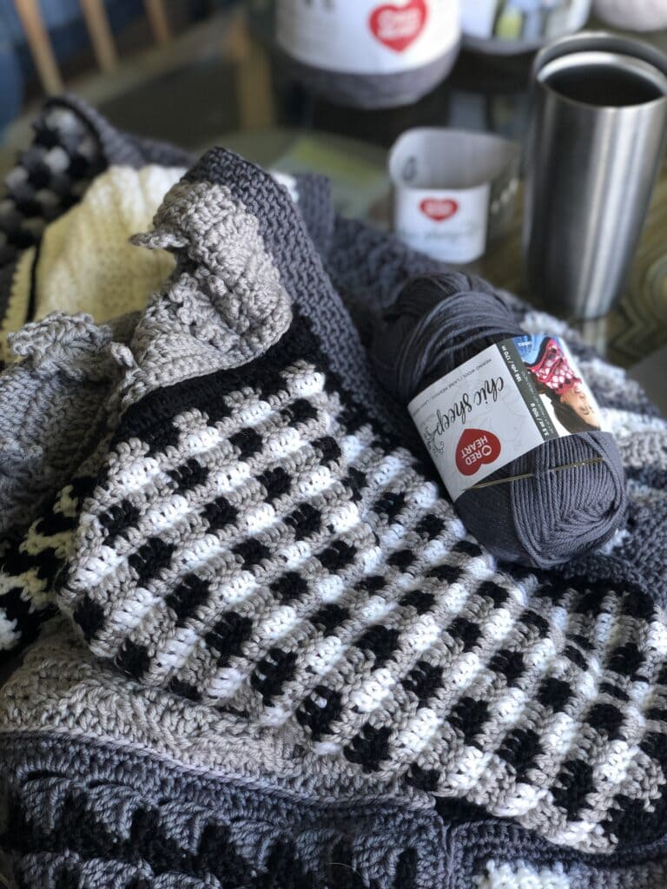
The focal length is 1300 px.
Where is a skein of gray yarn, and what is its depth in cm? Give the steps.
Position in the image: (522, 503)
Edges: (407, 284), (584, 550)
Size in pixels = √((584 - 407)² + (550 - 284)²) = 320 px
Real size ≈ 14.6 cm
Distance = focal length × real size / size in pixels = 1300 × 14.6 / 320 = 59.3 cm
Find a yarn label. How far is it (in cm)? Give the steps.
Position in the image: (503, 408)
Edges: (428, 447), (577, 369)
Size in pixels = √((577 - 428)² + (447 - 369)²) = 168 px
Real size ≈ 7.7 cm
Distance = focal length × real size / size in pixels = 1300 × 7.7 / 168 = 59.6 cm
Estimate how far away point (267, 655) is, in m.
0.537
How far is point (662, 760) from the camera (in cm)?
54.4
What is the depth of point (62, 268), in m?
0.685
